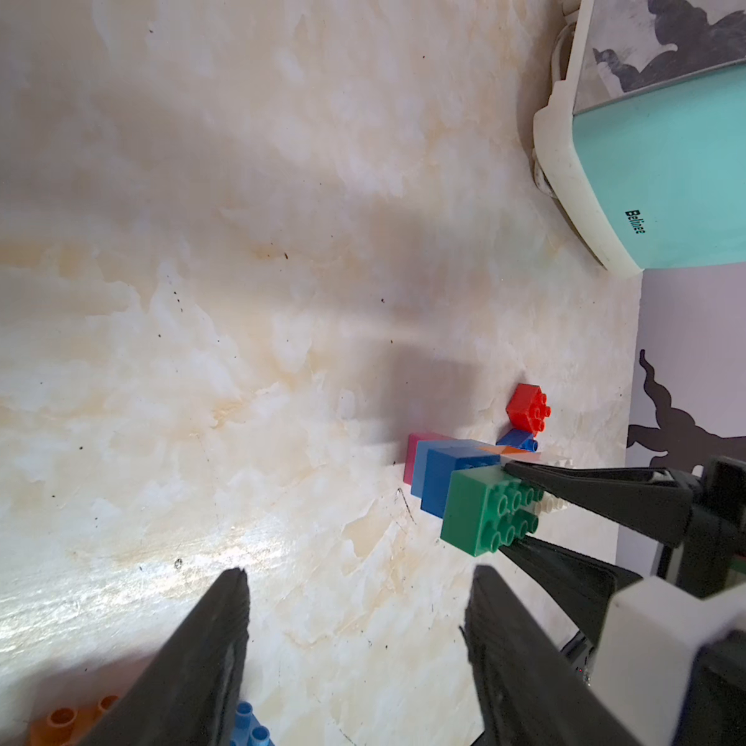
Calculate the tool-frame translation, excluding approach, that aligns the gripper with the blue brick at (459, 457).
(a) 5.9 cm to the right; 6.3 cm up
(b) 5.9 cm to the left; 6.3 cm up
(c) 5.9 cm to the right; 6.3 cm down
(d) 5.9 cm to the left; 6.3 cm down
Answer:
c
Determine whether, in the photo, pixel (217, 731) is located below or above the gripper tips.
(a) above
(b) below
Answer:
b
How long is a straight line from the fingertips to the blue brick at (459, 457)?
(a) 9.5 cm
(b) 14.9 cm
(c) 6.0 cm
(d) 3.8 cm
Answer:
b
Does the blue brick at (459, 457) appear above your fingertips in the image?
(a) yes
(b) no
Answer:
a
